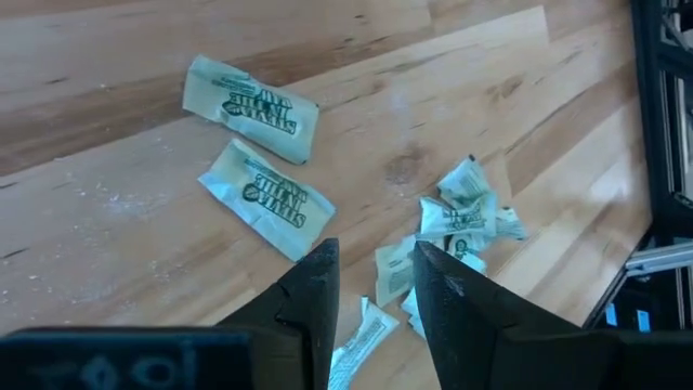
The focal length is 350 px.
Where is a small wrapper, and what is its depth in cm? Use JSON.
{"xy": [277, 205], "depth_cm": 15.9}
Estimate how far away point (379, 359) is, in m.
0.21
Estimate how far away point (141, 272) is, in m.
0.13
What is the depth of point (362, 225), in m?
0.19
